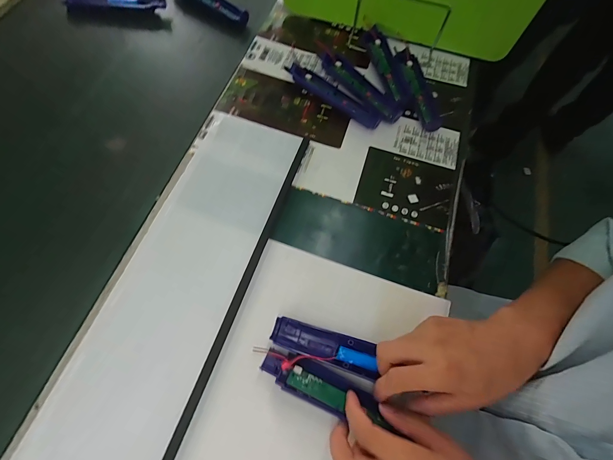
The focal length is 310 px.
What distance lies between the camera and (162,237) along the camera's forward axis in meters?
0.36

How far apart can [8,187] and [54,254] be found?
0.11 metres

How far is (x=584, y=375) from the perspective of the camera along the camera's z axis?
0.822ft

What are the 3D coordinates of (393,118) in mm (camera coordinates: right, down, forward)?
(134, -171, 483)

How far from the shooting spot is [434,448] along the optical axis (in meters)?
0.27

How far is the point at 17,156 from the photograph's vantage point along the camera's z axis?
0.44 m

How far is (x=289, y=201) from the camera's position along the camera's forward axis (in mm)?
425

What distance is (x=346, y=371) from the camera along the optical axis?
32.5 cm

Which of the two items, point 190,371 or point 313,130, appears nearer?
point 190,371

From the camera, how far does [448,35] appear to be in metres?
0.51

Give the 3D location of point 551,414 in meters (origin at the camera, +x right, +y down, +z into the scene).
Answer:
(0.200, 0.151, 0.256)

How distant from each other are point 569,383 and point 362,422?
174 millimetres

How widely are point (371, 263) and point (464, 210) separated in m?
0.90

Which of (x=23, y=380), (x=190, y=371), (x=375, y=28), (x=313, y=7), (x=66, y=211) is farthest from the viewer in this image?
(x=313, y=7)

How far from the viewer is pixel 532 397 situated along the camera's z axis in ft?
0.91

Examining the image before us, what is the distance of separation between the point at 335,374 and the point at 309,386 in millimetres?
30

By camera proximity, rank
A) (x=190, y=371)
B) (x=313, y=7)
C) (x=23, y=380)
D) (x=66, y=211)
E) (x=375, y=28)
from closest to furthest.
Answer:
(x=190, y=371) → (x=23, y=380) → (x=66, y=211) → (x=375, y=28) → (x=313, y=7)

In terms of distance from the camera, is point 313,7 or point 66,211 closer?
point 66,211

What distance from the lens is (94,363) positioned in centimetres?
30.4

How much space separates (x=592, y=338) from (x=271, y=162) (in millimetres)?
390

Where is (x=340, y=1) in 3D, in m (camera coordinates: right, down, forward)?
(0.064, -0.426, 0.584)

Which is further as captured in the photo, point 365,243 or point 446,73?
point 446,73

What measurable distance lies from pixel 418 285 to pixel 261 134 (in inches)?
11.92
